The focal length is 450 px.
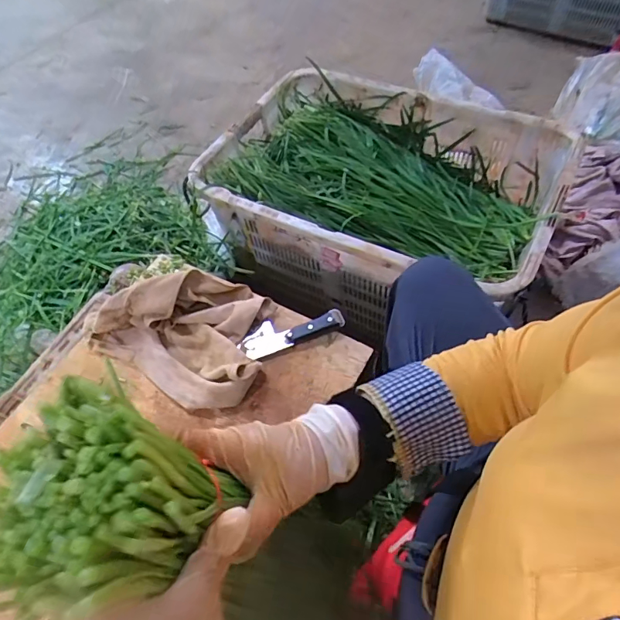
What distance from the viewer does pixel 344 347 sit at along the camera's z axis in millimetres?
648

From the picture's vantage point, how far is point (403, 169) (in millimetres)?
990

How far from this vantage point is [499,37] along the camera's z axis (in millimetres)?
2227

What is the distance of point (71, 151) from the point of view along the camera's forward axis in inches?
60.43

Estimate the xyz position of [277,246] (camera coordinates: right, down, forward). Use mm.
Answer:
(-65, -130, 907)

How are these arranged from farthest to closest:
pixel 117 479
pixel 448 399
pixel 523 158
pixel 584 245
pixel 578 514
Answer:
pixel 584 245
pixel 523 158
pixel 448 399
pixel 578 514
pixel 117 479

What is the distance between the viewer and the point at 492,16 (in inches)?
89.54

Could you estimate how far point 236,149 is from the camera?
926 mm

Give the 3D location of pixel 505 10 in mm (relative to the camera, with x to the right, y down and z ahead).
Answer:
(1011, -1545, 2300)

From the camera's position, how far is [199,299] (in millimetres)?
660

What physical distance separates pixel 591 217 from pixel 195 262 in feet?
3.21

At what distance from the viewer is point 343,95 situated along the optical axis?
3.539 feet

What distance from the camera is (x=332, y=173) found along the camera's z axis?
95.7cm

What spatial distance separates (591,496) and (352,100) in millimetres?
1058

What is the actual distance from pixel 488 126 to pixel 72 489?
1062mm

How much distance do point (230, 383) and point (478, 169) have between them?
32.90 inches

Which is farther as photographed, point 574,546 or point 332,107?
point 332,107

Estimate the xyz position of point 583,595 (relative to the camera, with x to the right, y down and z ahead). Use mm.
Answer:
(122, 128, 199)

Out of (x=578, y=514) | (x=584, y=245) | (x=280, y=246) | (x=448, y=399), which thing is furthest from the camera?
(x=584, y=245)

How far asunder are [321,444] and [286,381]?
0.991 ft

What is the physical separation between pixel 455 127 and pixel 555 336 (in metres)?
0.84

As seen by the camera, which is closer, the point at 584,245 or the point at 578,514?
the point at 578,514

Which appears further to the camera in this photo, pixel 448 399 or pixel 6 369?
pixel 6 369
